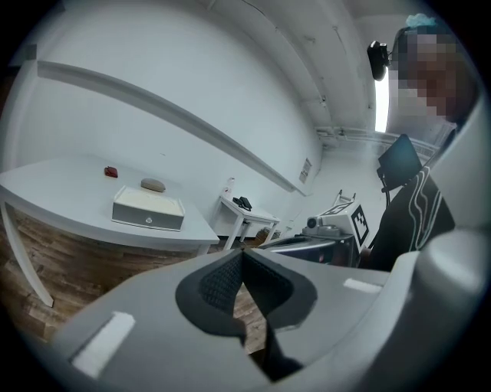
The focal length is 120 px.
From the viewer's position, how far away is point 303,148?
2278mm

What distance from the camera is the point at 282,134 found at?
5.818 feet

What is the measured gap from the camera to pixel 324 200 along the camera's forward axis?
2.685m

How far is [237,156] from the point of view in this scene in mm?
1574

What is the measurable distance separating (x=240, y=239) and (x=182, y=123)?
204.9cm

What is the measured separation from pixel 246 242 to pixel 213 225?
85.5 centimetres

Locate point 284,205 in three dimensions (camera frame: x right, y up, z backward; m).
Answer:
(0.905, -0.225, -2.628)

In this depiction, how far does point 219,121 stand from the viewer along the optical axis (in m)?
1.157

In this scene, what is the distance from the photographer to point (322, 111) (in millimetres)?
1850

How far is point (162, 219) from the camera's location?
35.2 centimetres

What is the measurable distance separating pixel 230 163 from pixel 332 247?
5.044ft

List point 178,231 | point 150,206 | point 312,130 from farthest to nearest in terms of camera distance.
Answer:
1. point 312,130
2. point 178,231
3. point 150,206

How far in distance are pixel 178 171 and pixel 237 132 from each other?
85.9 cm

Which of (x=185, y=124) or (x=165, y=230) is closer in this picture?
(x=165, y=230)

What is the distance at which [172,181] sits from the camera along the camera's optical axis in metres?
1.134

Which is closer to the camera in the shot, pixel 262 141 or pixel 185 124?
pixel 185 124

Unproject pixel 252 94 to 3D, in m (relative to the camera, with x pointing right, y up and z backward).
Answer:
(0.086, 1.351, -1.258)
